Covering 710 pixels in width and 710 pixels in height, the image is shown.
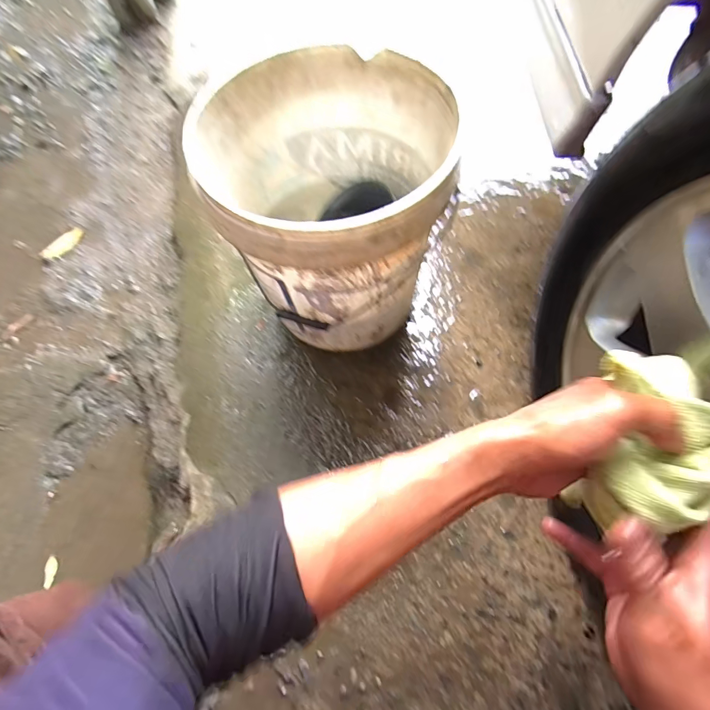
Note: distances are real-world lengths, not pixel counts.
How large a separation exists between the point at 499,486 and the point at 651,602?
94 millimetres

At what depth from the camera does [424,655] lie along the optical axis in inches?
18.91

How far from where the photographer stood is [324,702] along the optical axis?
0.468 meters

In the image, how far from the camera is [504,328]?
67.0 cm

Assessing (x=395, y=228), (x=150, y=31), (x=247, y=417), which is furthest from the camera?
(x=150, y=31)

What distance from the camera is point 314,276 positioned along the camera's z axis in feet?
1.432

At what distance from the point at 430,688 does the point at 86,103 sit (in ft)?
5.113

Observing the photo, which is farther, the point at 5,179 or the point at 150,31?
the point at 150,31

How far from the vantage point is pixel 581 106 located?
0.405 metres

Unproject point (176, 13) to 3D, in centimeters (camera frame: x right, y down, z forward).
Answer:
(-56.4, -108.0, 121.3)

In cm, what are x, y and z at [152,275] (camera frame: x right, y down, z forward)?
(-46.0, -18.1, 87.5)

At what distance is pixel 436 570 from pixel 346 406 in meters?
0.262

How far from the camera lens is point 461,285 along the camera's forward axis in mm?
707

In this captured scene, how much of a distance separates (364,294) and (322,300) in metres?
0.055

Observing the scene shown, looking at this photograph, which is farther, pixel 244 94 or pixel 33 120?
pixel 33 120

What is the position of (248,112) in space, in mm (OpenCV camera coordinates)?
(-138, -313, 497)

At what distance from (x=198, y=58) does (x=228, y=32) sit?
0.132m

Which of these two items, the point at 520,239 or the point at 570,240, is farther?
the point at 520,239

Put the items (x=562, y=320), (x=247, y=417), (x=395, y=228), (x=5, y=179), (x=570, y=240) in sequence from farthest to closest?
1. (x=5, y=179)
2. (x=247, y=417)
3. (x=562, y=320)
4. (x=570, y=240)
5. (x=395, y=228)

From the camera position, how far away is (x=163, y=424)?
0.712 metres

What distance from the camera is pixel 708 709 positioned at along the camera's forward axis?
0.207m

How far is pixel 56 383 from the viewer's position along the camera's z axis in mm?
798

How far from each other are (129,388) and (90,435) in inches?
4.63
